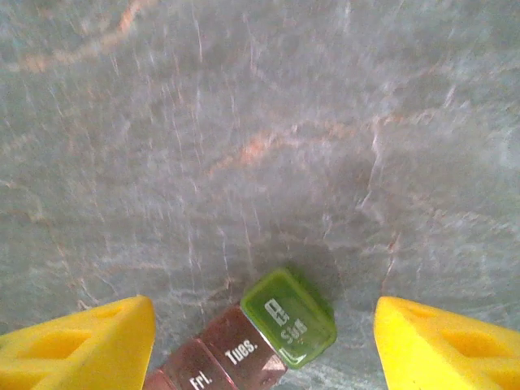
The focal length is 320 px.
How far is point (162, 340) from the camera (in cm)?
18.8
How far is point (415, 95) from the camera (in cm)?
14.7
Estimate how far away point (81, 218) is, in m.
0.20
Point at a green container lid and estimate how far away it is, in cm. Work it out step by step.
Position in the image: (282, 305)
Opposite edges: (261, 279), (321, 351)
Span in the image = sqrt((321 - 261)**2 + (351 - 279)**2) = 94 px
Physical span ~ 4.1 cm
Depth = focal length * physical span / span in the image = 320 * 4.1 / 94 = 14.0 cm
